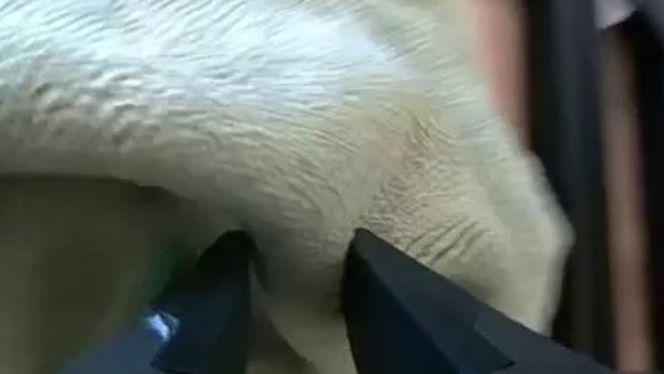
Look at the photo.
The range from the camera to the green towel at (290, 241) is 100 mm.
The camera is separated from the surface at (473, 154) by 139 mm.
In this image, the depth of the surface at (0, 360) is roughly 119 mm.
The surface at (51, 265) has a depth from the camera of 122 mm.
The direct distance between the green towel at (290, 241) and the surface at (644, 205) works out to 181 mm.
